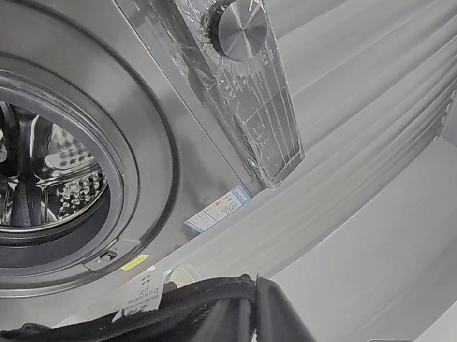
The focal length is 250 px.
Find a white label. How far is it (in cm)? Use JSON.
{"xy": [236, 198], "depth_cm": 42.3}
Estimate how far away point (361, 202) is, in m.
2.31
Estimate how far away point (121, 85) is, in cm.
21.9
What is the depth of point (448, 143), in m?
2.52
